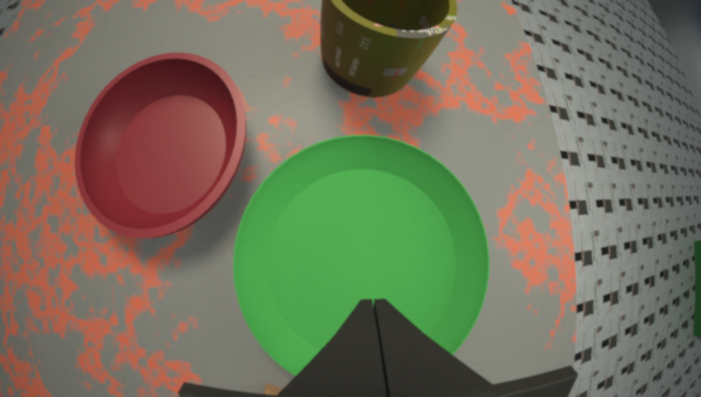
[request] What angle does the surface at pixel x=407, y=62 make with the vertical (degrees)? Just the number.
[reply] 2
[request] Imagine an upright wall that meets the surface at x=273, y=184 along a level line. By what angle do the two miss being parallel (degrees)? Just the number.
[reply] 48
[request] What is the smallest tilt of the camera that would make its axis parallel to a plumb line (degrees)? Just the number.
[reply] 14
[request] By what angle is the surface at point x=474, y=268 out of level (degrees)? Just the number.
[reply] 38
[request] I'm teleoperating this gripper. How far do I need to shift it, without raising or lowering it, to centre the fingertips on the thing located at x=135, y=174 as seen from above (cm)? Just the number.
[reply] 15
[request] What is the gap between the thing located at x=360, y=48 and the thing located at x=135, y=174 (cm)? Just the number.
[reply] 6
